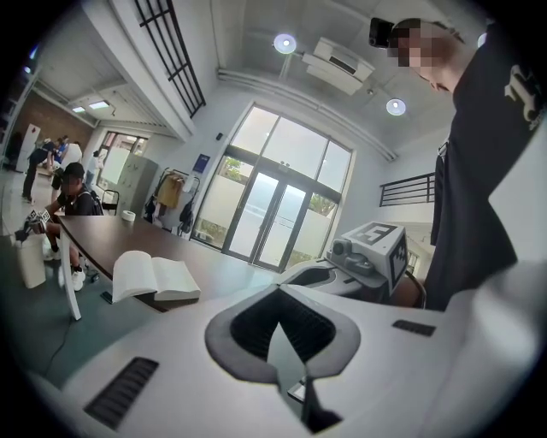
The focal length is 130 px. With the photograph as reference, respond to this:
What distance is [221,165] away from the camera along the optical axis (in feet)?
10.58

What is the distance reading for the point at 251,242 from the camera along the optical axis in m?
3.35

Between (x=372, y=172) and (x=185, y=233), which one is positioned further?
(x=372, y=172)

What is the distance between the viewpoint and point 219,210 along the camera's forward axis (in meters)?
3.23

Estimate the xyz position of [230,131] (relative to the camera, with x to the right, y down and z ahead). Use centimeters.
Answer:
(-122.2, -238.6, 293.3)

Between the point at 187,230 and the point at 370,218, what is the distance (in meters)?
4.93

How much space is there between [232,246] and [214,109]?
401.7cm

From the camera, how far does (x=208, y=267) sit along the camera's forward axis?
0.76 meters

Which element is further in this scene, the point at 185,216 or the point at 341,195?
the point at 341,195

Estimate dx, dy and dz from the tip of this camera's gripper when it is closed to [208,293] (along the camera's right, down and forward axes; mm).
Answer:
(-326, 289, 406)

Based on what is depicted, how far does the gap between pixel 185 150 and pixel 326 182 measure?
409.5 cm

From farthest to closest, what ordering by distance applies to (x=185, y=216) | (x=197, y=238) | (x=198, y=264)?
(x=197, y=238)
(x=185, y=216)
(x=198, y=264)

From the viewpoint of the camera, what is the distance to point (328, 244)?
11.171 ft

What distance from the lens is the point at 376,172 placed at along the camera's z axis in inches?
140.57

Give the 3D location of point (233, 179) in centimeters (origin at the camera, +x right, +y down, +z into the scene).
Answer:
(-114.1, -111.7, 328.5)

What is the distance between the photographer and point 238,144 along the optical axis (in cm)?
328.8

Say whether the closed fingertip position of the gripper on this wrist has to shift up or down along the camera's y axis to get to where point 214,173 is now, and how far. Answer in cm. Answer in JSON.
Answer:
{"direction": "up", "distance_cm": 131.8}

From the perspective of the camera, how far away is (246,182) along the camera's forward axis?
333.0cm

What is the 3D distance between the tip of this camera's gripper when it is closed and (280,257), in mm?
3478

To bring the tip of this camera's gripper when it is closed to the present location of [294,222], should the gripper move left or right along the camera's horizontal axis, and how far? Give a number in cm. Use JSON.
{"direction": "right", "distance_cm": 48.9}

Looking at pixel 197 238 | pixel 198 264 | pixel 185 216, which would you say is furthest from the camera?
pixel 197 238

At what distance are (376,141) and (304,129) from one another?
93.85 inches

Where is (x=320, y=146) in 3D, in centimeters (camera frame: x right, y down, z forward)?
(138.2, -234.0, 363.8)

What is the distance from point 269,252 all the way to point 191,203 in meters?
2.28

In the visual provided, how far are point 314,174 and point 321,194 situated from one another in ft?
2.05

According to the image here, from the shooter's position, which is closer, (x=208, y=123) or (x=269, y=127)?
(x=208, y=123)

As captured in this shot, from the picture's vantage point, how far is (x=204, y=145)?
9.290 feet
